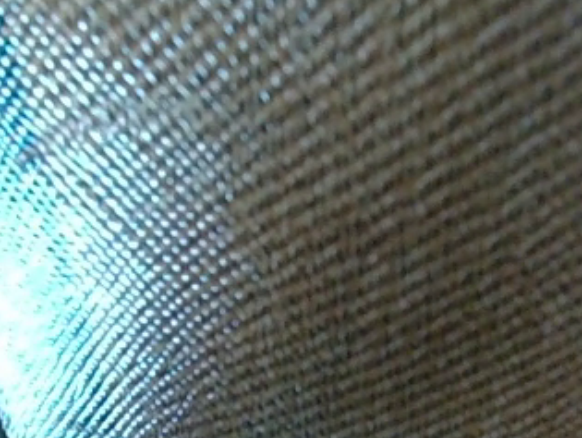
From the lens, the surface at column 228, row 121 is about 5.5 cm away.
In camera coordinates, the surface at column 0, row 279 has a depth of 6.5 cm.
The distance between the lens and the surface at column 433, row 250 is 5.6 cm.
The surface at column 405, row 274 sits 5.7 cm from the camera.
Relative to the camera, the surface at column 50, row 407 sits at a depth of 7.0 cm.
